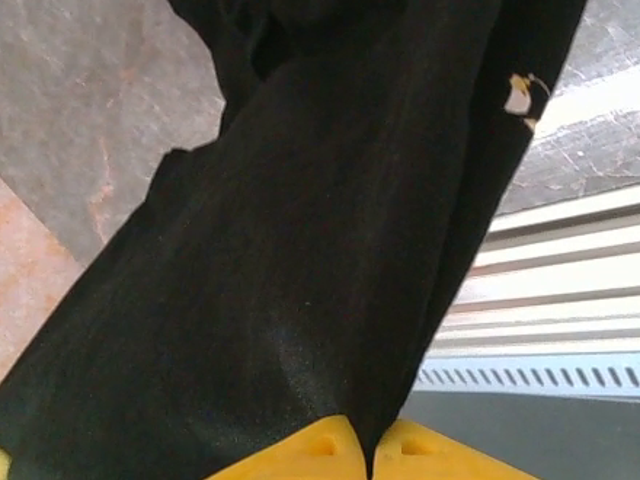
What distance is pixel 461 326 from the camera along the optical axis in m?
0.402

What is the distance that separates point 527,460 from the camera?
18.33 inches

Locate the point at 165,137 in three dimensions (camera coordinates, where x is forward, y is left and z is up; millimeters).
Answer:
(449, 119, 79)

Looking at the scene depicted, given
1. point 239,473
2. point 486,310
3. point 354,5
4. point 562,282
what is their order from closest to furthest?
point 239,473 → point 354,5 → point 562,282 → point 486,310

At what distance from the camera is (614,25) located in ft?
0.739

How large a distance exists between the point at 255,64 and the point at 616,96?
0.585ft

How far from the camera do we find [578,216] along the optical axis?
29.2 cm

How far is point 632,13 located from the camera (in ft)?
0.719

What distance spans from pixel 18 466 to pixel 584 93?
0.281m

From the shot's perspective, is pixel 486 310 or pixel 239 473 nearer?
pixel 239 473

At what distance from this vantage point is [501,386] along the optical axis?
0.421m

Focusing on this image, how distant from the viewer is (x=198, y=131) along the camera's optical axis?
42.2 centimetres

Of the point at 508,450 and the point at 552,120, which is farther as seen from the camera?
the point at 508,450

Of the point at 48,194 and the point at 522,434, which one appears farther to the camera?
the point at 48,194

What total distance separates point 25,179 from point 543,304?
1.812 ft

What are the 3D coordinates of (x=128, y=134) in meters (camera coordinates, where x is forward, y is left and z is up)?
(0.475, 0.154, 0.086)

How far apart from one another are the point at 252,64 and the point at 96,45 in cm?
18.1

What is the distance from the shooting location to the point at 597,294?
0.318 meters

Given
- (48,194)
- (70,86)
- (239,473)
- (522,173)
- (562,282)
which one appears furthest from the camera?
(48,194)

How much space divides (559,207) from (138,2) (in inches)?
11.36

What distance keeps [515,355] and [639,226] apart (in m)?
0.147

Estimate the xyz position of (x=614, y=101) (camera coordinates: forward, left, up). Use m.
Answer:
(0.244, -0.133, 0.063)

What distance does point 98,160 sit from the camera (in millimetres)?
528
